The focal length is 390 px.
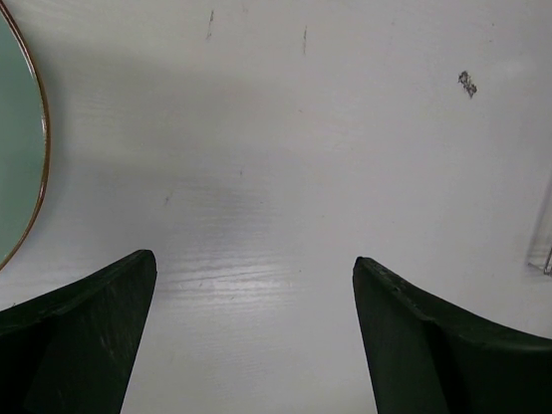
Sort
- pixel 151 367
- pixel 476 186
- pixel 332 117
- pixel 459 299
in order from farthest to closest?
pixel 459 299
pixel 476 186
pixel 332 117
pixel 151 367

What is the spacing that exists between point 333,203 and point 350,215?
0.071 ft

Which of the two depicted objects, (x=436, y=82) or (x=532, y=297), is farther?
(x=532, y=297)

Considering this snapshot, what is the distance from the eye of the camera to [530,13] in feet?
1.197

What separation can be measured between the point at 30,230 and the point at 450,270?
1.221ft

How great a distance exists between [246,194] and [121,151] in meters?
0.083

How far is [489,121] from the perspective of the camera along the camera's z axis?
37.4 cm

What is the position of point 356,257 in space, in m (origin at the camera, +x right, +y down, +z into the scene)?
(0.067, 0.042, 0.326)

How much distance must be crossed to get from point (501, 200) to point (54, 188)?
41.7cm

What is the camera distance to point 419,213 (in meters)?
0.354

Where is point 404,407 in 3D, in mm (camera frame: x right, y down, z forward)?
(31, 48, 92)

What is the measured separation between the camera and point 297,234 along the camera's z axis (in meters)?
0.288

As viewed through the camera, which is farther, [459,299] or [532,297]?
[532,297]

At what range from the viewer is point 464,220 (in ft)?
1.287

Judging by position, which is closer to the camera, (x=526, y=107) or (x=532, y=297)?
(x=526, y=107)

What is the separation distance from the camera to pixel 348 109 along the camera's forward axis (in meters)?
0.284

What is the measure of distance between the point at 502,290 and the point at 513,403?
0.482 meters

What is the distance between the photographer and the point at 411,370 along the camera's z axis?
0.088 metres

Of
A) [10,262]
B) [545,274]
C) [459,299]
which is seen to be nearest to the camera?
[10,262]

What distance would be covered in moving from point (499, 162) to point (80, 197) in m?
0.385

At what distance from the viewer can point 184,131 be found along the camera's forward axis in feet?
0.746

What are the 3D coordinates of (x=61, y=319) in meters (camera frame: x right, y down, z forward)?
(-0.046, 0.024, 0.082)

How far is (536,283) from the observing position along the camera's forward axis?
51.0 centimetres
